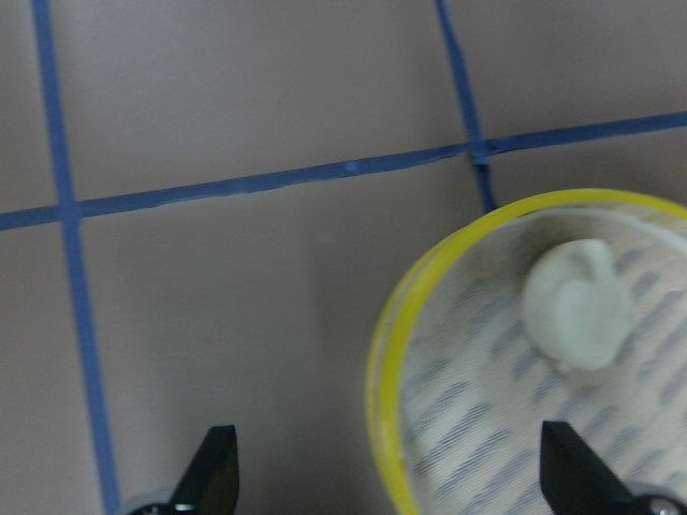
Find the depth of the spot at pixel (191,401). Report lengths in centimetres.
About 27.8cm.
In this picture, how far from the camera is the spot at pixel (506,234)? Report lengths in centimetres.
About 26.6cm.
Is the gap between the camera and the spot at pixel (189,368) smaller than 20cm?
No
How far back from the lens is the spot at pixel (615,233)? Report lengths in centimetres.
Depth: 26.7cm.
